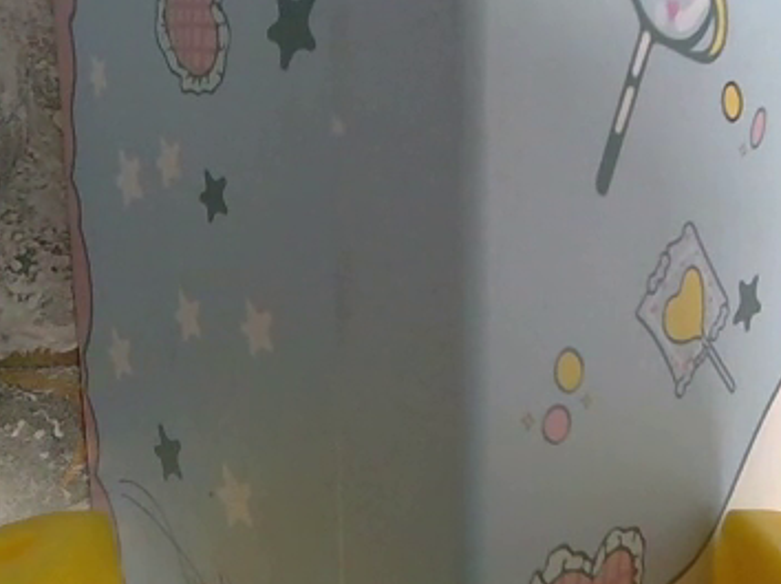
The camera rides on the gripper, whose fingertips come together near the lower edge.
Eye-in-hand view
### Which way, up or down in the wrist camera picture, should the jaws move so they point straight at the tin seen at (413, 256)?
up

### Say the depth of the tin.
approximately 0.062m

